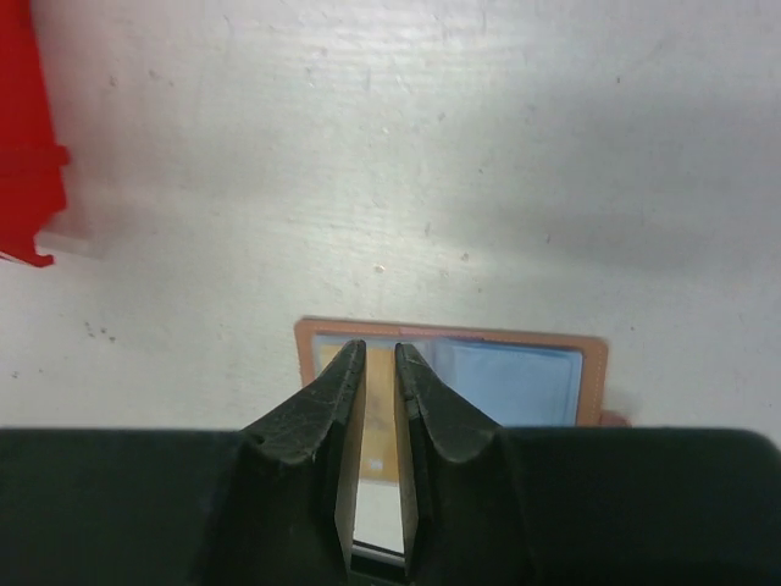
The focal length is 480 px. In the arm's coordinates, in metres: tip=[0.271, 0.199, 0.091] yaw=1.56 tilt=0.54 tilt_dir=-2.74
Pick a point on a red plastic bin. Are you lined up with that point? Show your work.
Red plastic bin: at (33, 158)
Going straight down, the gripper lands at: (426, 261)
Gap right in the picture: about -0.197 m
Gap up in the picture: about 0.045 m
Picture right, in the arm's axes = (cos(yaw), sin(yaw)) = (cos(1.56), sin(1.56)) = (0.011, 1.000)
Picture up, in the arm's axes = (-sin(yaw), cos(yaw)) = (-1.000, 0.011)
Move = gap right * picture right + gap up * picture up = -0.197 * (0.011, 1.000) + 0.045 * (-1.000, 0.011) = (-0.047, -0.197) m
Goal = tip + move = (0.271, 0.199) + (-0.047, -0.197) = (0.224, 0.002) m
Distance to move = sqrt((-0.047)^2 + (-0.197)^2) = 0.203 m
Lined up (within 0.02 m)? 0.203 >= 0.02, so no
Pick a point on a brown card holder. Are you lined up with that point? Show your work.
Brown card holder: at (378, 451)
Going straight down, the gripper lands at: (426, 261)
Gap right in the picture: about -0.023 m
Gap up in the picture: about -0.117 m
Picture right, in the arm's axes = (cos(yaw), sin(yaw)) = (cos(1.56), sin(1.56)) = (0.011, 1.000)
Picture up, in the arm's axes = (-sin(yaw), cos(yaw)) = (-1.000, 0.011)
Move = gap right * picture right + gap up * picture up = -0.023 * (0.011, 1.000) + (-0.117) * (-1.000, 0.011) = (0.117, -0.024) m
Goal = tip + move = (0.271, 0.199) + (0.117, -0.024) = (0.388, 0.175) m
Distance to move = sqrt(0.117^2 + (-0.024)^2) = 0.119 m
Lined up (within 0.02 m)? 0.119 >= 0.02, so no
